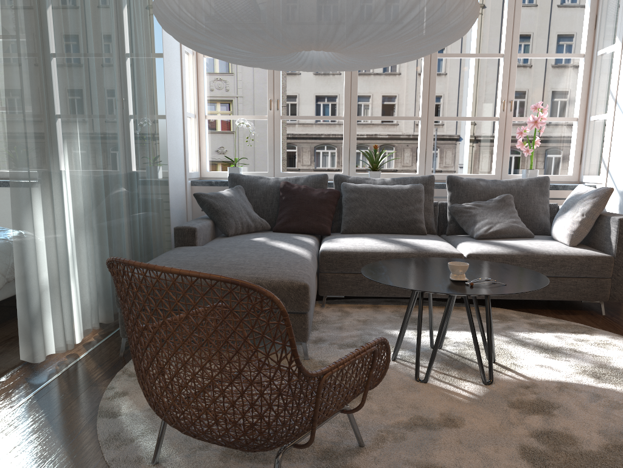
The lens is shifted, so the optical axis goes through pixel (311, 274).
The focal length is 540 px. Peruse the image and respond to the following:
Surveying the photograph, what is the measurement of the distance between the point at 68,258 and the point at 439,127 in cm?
5645

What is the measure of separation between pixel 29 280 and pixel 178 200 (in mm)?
2190

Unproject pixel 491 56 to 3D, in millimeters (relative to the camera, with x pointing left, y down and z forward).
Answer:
(-1566, -1897, 4687)

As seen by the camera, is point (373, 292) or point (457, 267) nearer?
point (457, 267)

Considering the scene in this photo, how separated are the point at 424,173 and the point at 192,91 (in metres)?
15.9

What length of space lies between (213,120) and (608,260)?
61.5 metres

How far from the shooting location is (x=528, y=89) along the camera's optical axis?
49.2 metres

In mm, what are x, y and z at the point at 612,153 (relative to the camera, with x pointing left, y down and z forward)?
(-2398, -965, 4289)

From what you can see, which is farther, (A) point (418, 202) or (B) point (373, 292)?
(A) point (418, 202)

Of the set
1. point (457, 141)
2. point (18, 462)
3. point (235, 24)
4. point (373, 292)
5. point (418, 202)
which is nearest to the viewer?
point (18, 462)

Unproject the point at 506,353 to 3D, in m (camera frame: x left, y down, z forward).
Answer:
(-1.01, 0.41, 2.79)

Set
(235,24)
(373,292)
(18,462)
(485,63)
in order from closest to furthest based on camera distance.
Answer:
(18,462) < (235,24) < (373,292) < (485,63)

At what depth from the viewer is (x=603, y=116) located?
444cm

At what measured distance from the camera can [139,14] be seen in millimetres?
3408

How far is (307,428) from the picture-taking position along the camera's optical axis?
147 centimetres

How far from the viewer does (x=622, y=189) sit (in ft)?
13.6

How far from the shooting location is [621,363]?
2667mm

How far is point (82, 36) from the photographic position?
2663 millimetres

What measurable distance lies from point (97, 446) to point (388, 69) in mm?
59001

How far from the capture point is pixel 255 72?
58989 mm

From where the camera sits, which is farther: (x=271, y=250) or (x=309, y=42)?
(x=271, y=250)

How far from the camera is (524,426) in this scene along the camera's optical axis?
202cm

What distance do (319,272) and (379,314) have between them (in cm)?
49
